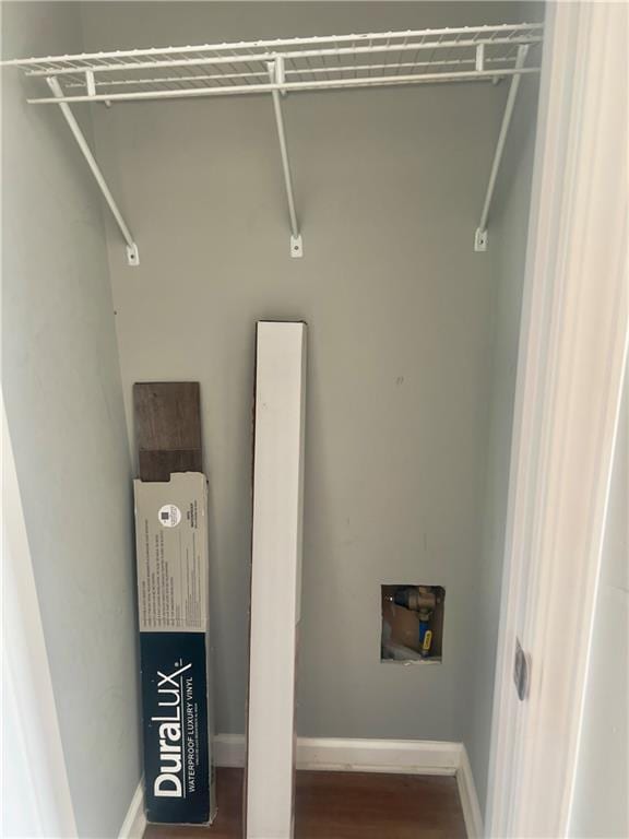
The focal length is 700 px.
**Is the duralux box at [174, 649] nearer the camera than the metal shelf rod at [271, 57], or is it the reverse?**
The metal shelf rod

**How far is the spot at pixel [585, 201] to the metal shelf rod at [271, 57]? I need it in meters.**
0.581m

**Does the gap between the lens and the spot at pixel [588, 606] exceed 0.62m? True or false?**
True

**Depth to the spot at pixel [566, 396], please. I need it in meters.**
0.875m

**distance from camera to the spot at pixel [585, 201]? I need it in meters.**
0.841m

